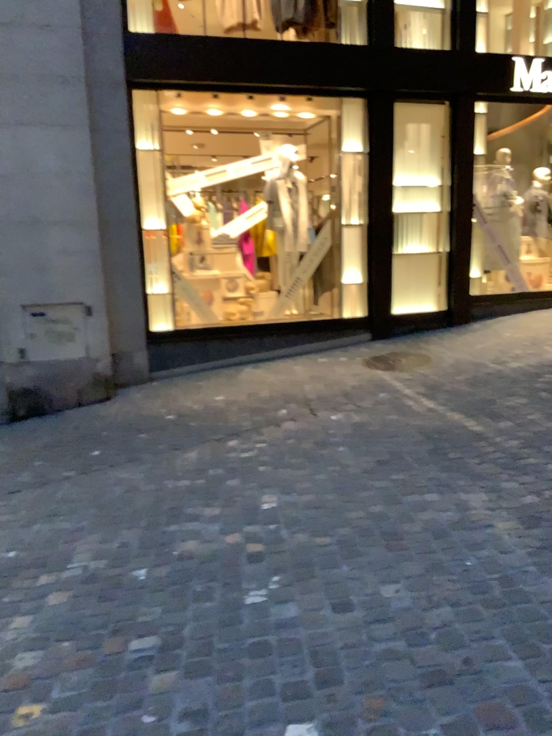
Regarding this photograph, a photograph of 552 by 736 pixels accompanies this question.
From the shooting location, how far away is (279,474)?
3.63 metres

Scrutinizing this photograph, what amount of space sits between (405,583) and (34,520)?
2.14 metres

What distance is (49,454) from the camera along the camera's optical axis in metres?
4.58

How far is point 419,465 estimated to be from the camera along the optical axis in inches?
136

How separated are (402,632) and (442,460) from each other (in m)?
1.62

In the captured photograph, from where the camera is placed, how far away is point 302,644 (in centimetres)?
202

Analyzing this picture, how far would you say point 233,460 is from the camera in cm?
400

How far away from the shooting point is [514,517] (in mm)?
2709

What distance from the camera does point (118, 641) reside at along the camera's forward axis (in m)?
2.18

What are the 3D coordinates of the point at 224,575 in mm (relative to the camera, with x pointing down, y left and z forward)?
(886, 208, 2533)

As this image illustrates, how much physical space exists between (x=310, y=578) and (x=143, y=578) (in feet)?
2.37

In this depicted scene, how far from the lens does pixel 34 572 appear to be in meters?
2.81

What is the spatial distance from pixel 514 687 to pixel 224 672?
0.86 m

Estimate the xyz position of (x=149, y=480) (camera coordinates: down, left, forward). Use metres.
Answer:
(0.75, 0.78, 3.82)

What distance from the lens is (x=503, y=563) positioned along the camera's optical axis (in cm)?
235

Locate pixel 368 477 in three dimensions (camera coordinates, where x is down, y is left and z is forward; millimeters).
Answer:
(648, -515, 3396)

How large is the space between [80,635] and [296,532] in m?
1.03
